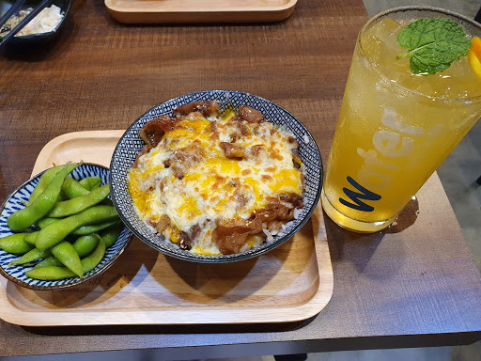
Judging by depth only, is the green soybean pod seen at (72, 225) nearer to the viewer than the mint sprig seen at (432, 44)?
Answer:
No.
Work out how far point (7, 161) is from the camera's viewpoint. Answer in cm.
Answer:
46.0 cm.
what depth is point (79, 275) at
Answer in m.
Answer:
0.359 m.
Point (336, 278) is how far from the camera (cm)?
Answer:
38.8 cm.
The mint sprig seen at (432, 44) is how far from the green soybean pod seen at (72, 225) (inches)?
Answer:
10.4 in.
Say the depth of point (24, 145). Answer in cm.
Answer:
47.2 cm.
